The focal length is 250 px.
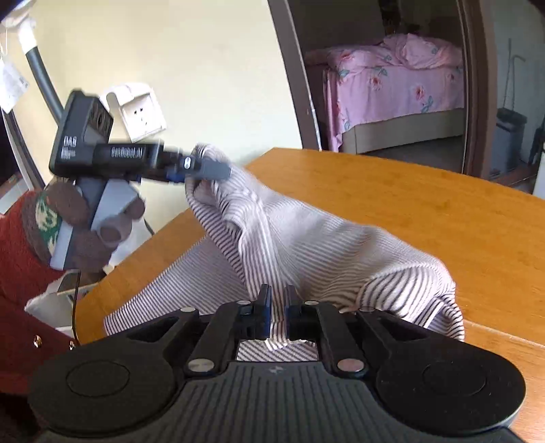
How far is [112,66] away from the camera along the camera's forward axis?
15.13 inches

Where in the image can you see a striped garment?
[307, 245]

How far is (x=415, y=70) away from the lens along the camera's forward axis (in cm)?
104.9

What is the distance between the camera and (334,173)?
414 millimetres

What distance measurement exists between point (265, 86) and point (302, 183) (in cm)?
26.3

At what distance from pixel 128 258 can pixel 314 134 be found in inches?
22.23

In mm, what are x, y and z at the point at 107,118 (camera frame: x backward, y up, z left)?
(-208, 119, 179)

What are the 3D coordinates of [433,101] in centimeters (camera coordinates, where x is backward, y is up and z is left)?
(-118.6, 78.2, -94.9)

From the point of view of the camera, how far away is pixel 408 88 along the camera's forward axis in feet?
3.691

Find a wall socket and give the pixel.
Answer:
(140,112)

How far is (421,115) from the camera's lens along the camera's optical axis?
4.120 feet

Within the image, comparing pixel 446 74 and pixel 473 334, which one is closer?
pixel 473 334

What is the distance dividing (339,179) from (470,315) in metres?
0.285

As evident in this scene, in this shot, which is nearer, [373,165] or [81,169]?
[81,169]

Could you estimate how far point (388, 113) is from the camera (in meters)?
1.224

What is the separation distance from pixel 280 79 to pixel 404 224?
0.413 meters

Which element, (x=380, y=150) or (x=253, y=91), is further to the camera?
(x=380, y=150)

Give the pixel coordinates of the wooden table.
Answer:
(426,211)

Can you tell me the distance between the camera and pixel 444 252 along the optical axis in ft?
0.781

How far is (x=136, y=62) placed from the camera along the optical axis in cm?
39.8
